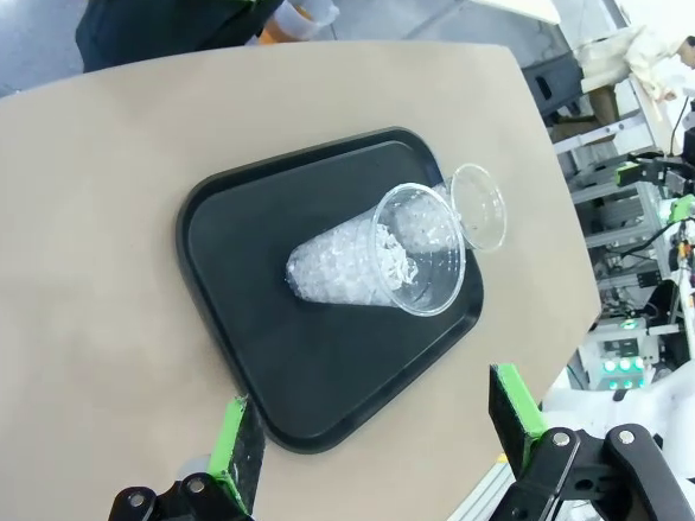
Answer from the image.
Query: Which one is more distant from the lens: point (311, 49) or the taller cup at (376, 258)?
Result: Point (311, 49).
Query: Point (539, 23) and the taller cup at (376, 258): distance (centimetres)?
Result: 364.8 cm.
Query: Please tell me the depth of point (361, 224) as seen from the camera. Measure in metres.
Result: 0.289 m.
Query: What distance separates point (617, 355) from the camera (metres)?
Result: 2.397 m.
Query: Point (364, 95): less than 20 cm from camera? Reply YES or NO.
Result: NO.
